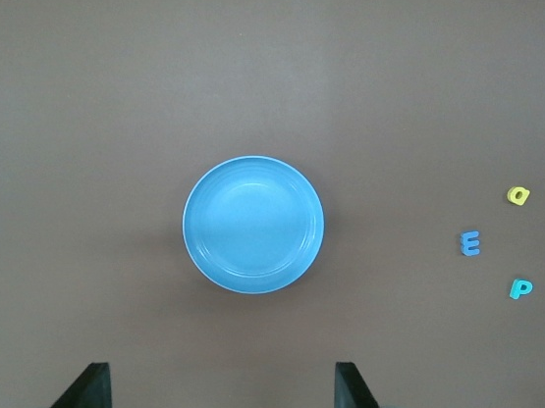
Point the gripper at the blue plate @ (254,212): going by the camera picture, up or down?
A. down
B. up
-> B
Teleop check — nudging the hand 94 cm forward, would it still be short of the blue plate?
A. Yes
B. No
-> B
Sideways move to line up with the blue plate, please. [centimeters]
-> Right 2.0 cm.
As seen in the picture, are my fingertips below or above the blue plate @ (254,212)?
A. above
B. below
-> B
